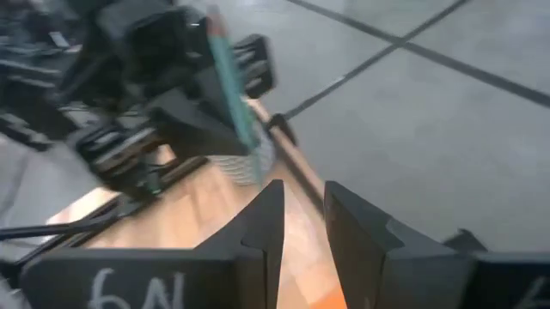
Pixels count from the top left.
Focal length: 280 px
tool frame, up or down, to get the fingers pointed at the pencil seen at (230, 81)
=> Up.
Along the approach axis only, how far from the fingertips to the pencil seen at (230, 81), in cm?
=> Roughly 5.9 centimetres.
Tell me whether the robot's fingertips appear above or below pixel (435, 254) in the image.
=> Above.
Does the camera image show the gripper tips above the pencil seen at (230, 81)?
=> No.
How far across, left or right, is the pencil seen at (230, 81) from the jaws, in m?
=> Left 0.034 metres.
